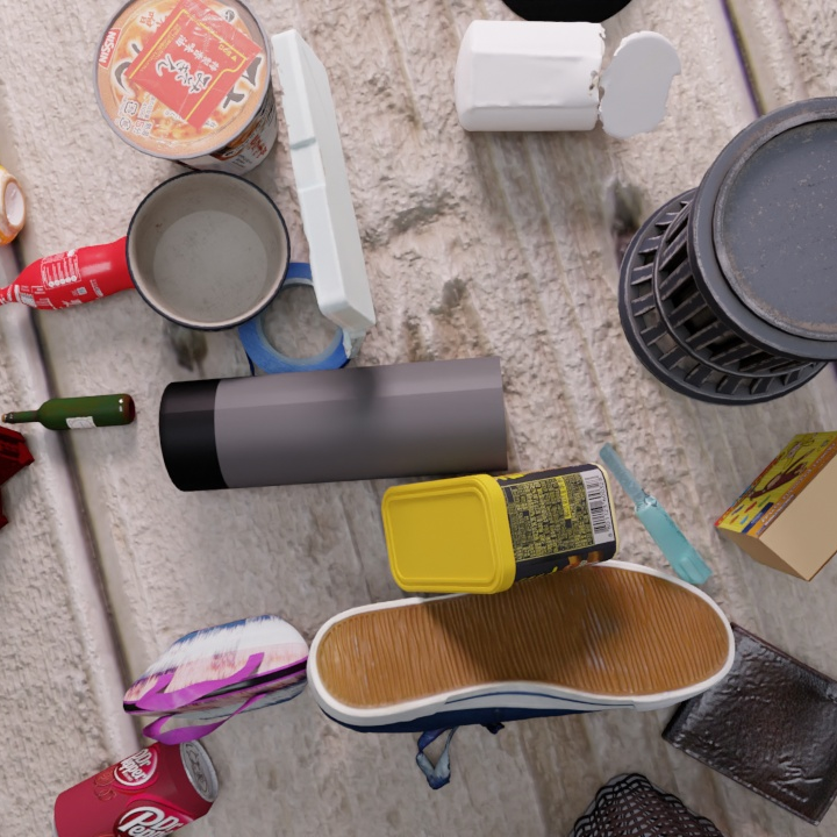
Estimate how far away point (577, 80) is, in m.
0.715
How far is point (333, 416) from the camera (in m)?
0.731
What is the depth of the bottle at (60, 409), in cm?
83.1
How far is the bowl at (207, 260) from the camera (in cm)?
77.7
